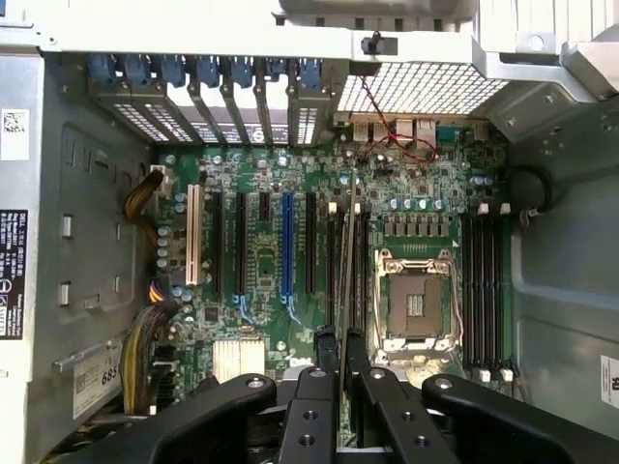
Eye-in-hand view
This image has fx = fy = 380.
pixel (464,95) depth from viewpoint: 0.274m
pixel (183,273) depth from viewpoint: 0.331m
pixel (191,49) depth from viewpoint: 0.191m
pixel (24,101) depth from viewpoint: 0.190m
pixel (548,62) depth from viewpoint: 0.223m
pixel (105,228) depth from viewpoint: 0.259m
